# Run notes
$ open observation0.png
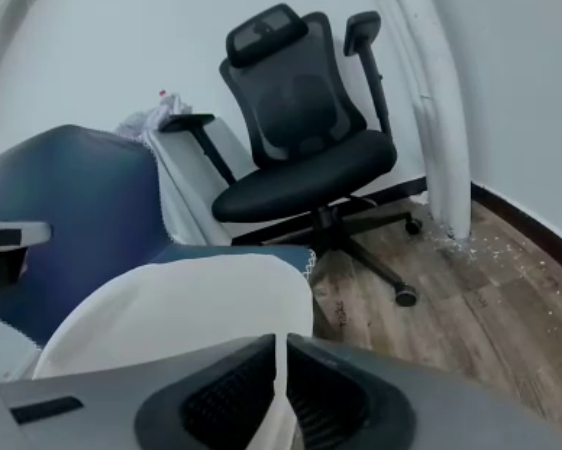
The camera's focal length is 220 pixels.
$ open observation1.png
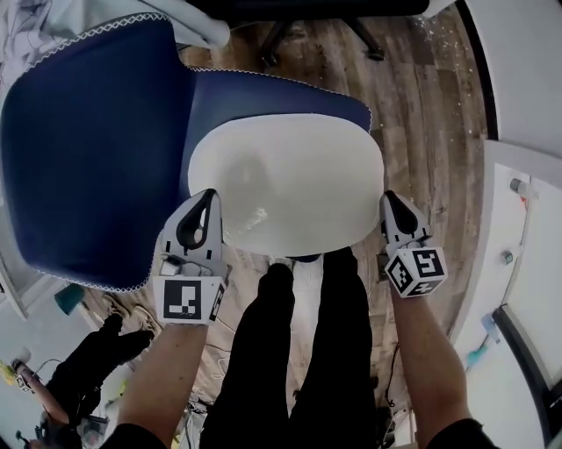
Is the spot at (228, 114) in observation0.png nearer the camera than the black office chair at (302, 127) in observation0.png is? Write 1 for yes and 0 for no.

0

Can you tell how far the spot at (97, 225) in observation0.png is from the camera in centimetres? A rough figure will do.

around 36 centimetres

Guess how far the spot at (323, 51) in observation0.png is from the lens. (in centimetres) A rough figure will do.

around 72 centimetres

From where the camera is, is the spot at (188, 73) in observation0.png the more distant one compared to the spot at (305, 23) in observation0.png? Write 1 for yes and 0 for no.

1

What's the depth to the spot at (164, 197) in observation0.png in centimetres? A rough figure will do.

around 58 centimetres

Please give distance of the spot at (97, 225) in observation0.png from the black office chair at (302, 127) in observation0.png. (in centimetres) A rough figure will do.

around 76 centimetres

